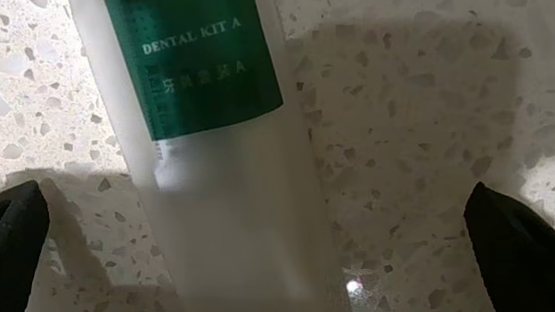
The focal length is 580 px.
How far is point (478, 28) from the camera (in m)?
0.11
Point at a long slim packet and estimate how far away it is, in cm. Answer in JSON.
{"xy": [219, 201], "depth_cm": 12.1}
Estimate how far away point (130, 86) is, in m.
0.11
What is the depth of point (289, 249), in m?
0.13
